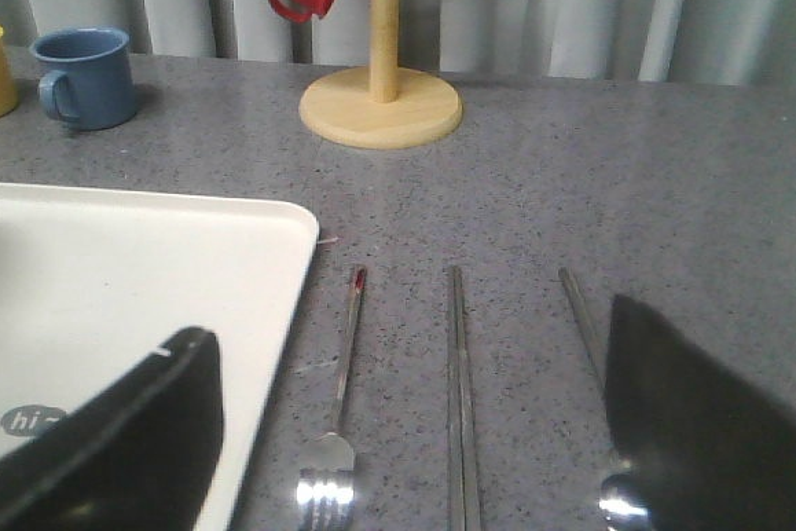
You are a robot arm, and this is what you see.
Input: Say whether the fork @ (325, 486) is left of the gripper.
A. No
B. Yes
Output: B
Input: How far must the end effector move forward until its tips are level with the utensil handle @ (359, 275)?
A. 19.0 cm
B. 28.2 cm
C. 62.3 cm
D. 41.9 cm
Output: B
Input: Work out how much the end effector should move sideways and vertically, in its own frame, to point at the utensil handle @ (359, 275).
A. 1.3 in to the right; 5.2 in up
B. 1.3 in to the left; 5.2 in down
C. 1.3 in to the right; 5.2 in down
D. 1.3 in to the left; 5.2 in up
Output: B
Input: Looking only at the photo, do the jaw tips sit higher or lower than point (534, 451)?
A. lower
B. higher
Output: B
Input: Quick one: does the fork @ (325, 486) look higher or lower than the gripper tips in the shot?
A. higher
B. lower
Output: B
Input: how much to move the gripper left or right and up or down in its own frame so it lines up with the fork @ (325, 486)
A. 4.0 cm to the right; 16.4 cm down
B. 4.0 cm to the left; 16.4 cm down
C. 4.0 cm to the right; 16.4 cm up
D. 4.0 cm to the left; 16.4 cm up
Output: B
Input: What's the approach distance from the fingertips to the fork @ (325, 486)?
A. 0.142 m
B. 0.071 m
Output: A
